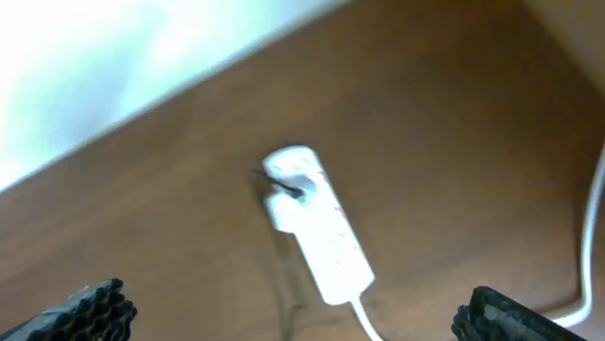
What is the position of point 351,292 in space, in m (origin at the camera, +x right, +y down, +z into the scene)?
(0.060, 0.150, 0.442)

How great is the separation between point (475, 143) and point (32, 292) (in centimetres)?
69.1

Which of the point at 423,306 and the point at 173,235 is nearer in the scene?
the point at 423,306

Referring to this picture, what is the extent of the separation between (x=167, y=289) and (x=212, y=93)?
11.97 inches

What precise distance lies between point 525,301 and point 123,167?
1.942ft

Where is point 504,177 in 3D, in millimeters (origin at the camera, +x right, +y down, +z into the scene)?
(258, 9, 459)

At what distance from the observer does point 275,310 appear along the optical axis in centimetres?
47.2

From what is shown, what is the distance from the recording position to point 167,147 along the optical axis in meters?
0.565

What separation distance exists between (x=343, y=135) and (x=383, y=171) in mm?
76

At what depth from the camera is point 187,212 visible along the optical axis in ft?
1.743

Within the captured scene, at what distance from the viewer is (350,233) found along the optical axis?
0.456 metres

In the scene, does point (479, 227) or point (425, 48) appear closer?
point (479, 227)

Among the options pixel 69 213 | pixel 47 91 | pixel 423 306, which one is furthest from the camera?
pixel 69 213

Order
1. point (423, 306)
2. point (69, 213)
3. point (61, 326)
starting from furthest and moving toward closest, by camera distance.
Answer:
point (69, 213) > point (423, 306) > point (61, 326)

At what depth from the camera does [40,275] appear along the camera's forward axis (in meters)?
0.554

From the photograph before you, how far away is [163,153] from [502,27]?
1.766 feet

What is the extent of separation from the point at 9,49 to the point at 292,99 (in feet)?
1.148

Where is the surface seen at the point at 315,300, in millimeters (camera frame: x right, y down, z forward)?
(17, 168, 465)

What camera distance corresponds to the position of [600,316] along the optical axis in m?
0.404

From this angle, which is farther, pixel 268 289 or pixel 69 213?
pixel 69 213

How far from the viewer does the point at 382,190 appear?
0.485 metres

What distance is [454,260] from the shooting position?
0.446 m

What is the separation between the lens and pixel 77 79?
0.480m
